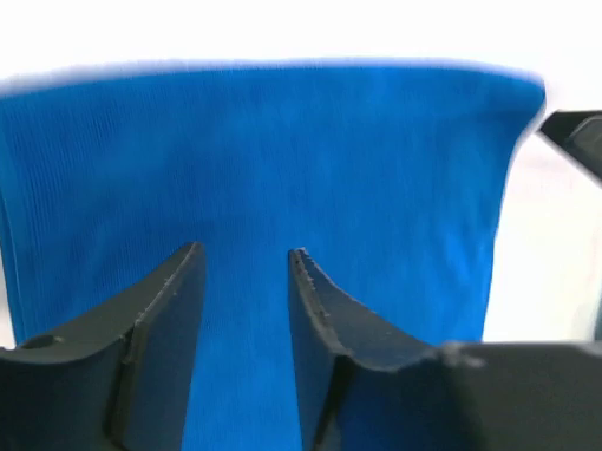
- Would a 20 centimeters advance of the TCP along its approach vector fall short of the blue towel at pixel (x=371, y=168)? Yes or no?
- No.
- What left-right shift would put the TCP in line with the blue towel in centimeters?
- Right by 6.2 centimeters.
